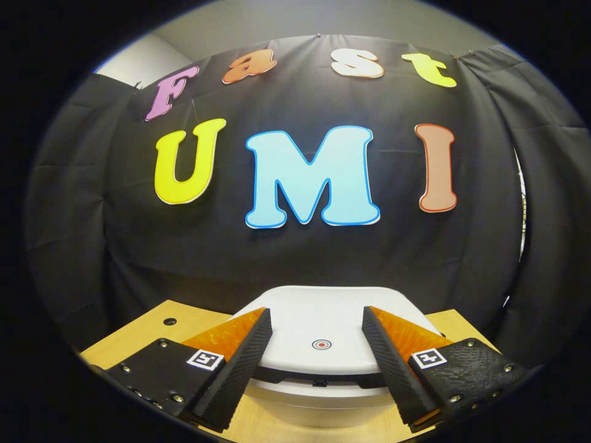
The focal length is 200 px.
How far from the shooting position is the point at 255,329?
0.107m

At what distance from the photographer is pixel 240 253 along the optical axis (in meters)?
0.541

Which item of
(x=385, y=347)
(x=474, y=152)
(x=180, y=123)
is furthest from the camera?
(x=180, y=123)

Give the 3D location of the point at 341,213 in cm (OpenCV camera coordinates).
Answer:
(11.1, -2.1, 46.5)

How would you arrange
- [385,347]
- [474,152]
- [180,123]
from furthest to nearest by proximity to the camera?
[180,123], [474,152], [385,347]

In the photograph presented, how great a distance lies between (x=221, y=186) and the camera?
527mm

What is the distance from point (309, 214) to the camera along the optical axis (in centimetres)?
48.0

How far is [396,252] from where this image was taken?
49.1 cm

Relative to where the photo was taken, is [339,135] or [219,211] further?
[219,211]

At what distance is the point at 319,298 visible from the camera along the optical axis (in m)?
0.229

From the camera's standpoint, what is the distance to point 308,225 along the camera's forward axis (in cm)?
49.1

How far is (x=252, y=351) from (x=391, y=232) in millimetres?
482

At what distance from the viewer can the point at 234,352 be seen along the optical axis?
77 mm

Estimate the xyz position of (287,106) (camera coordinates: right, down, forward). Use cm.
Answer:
(-3.4, -37.9, 48.2)

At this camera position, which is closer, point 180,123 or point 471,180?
point 471,180

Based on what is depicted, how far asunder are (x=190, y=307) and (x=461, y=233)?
1041 millimetres

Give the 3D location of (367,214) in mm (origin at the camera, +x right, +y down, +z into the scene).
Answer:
(175, -20, 453)

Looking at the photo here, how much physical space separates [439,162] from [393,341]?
1.862 ft

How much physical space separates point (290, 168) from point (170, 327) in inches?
27.81

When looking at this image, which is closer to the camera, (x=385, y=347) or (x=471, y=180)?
(x=385, y=347)

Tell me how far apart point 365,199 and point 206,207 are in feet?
1.454

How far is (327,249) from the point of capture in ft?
1.636

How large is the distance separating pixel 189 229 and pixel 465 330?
0.981 m
